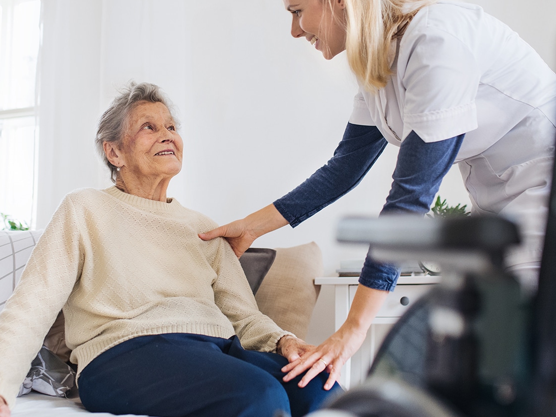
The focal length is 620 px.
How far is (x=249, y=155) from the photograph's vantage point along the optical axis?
2.62 meters

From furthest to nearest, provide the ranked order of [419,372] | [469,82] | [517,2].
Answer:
[517,2] → [469,82] → [419,372]

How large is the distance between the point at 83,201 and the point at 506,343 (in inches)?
46.3

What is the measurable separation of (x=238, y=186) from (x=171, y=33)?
0.75 metres

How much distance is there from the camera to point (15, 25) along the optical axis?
3.30 meters

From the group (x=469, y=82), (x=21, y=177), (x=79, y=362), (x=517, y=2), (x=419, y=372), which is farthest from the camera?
(x=21, y=177)

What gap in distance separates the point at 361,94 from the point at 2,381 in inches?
39.5

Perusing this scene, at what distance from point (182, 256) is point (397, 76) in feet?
2.28

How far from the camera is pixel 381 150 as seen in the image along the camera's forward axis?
166 cm

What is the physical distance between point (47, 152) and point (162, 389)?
1769 millimetres

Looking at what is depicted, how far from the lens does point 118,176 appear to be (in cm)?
174

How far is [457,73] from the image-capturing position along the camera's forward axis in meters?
1.14

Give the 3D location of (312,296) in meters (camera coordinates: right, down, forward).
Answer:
(0.10, 0.26, 1.87)

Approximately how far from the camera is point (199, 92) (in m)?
2.72

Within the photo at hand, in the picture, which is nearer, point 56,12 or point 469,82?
point 469,82

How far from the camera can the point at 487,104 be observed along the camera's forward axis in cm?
121

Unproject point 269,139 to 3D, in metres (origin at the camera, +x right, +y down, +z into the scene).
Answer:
(-0.03, -0.29, 2.60)

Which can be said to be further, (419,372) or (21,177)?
(21,177)

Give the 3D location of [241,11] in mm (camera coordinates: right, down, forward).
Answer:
(-160, -872, 2709)

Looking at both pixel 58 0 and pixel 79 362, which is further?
pixel 58 0

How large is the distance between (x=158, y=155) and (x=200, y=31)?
1255 millimetres

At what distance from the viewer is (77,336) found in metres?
1.41

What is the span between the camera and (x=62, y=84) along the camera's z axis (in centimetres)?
273
